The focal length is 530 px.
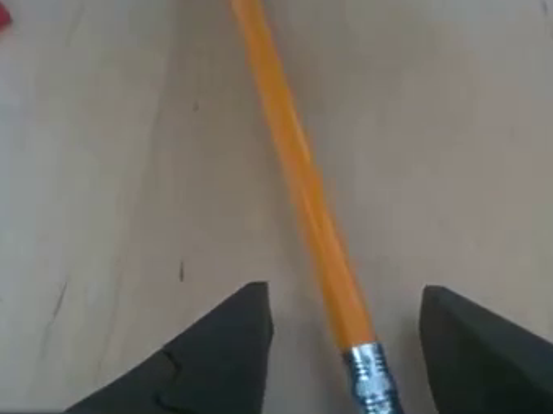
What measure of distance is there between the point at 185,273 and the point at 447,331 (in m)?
0.052

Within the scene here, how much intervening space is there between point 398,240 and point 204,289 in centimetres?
4.2

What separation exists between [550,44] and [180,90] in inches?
4.03

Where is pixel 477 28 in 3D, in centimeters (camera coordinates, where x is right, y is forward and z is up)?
(5.6, 14.8, 5.0)

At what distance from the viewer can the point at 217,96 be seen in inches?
5.17

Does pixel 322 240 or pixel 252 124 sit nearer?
pixel 322 240

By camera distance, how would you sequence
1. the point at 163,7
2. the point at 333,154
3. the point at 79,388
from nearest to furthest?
the point at 79,388
the point at 333,154
the point at 163,7

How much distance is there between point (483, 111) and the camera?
0.132 meters

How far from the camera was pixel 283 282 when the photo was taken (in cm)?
10.6

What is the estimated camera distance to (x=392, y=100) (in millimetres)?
133

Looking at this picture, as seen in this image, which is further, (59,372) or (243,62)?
(243,62)

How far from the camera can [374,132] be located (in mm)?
127

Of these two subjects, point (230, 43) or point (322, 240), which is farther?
point (230, 43)

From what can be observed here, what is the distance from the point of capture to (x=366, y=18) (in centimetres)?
14.8

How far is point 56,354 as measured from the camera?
97 mm

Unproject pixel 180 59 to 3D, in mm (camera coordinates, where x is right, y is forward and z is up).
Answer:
(-24, 137, 37)

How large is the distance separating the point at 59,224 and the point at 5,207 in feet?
0.041

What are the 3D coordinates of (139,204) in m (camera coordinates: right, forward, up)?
(-0.029, 0.115, 0.000)

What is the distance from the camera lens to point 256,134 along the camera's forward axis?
0.413ft

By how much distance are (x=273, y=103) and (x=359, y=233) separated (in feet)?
0.117

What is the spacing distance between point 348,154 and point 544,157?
0.156 feet

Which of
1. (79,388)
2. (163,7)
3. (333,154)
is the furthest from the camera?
(163,7)

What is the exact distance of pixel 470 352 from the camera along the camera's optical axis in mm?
79
